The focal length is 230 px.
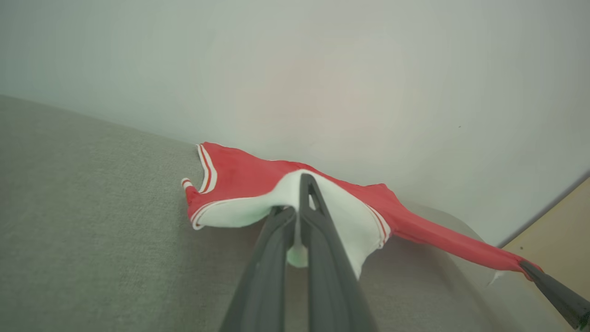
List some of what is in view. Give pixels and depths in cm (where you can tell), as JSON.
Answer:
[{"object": "tan floor strip", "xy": [562, 221]}, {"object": "pale wall", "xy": [322, 69], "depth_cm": 44.9}]

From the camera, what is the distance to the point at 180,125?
1.472 ft

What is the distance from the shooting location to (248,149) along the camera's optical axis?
512 mm

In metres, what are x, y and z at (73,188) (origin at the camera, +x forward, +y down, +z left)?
(0.187, 0.011, 0.197)

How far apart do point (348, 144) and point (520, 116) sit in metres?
0.563

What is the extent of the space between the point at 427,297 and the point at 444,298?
0.034 metres

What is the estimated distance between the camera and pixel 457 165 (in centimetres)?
70.0

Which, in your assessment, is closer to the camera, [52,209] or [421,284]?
[52,209]

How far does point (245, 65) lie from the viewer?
413 millimetres

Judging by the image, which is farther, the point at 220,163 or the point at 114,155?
the point at 220,163

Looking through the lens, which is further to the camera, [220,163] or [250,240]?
[220,163]

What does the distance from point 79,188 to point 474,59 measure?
0.753 m

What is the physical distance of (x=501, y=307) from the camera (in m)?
0.344

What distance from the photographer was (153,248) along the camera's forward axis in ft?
0.586

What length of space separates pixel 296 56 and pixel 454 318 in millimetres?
486

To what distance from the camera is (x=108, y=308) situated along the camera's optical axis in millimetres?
136

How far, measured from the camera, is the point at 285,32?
1.303 ft

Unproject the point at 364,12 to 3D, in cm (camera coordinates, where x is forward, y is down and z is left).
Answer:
(40.7, -30.7, -12.9)
